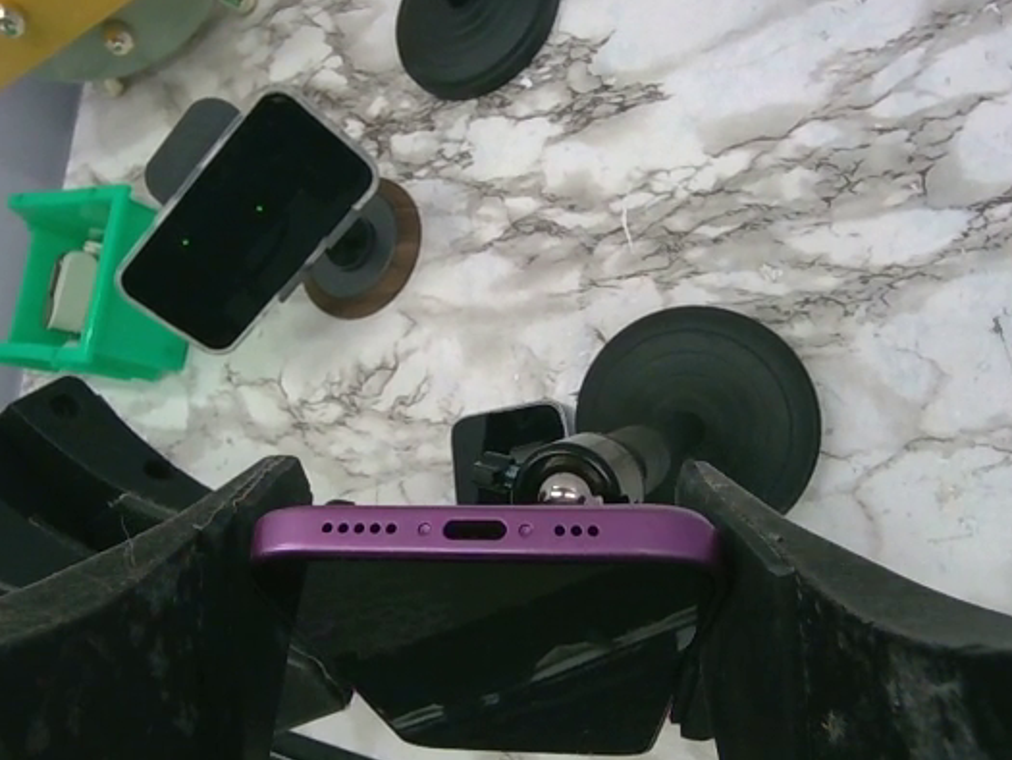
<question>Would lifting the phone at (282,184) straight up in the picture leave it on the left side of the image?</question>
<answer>yes</answer>
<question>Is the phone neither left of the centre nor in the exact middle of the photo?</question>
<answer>no</answer>
